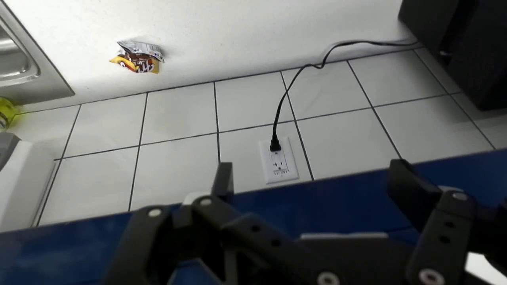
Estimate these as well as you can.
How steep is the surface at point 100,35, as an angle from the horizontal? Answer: 0 deg.
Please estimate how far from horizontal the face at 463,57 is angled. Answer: 90 deg.
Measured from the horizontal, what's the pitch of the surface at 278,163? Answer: 88 deg.
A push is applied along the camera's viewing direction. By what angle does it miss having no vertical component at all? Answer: 39 deg.
